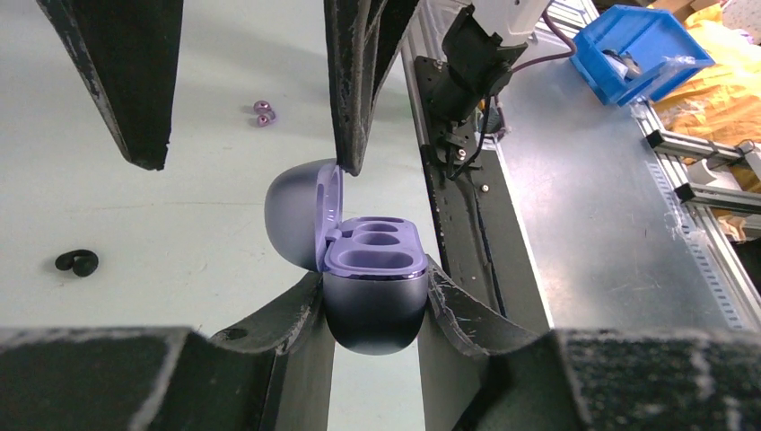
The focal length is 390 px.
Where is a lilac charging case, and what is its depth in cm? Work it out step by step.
Position in the image: (365, 253)
Opposite edges: (297, 166), (413, 339)
Span in the image = √((413 − 297)² + (339 − 166)²) = 208 px
Actual span ≈ 5.6 cm
Distance from the camera = focal length × actual span ÷ span in the image = 390 × 5.6 ÷ 208 = 10.5 cm
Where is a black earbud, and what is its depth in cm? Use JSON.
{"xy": [77, 260], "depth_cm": 30.1}
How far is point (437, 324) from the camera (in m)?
0.09
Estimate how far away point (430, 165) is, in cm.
49.7
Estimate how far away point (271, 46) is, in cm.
49.8
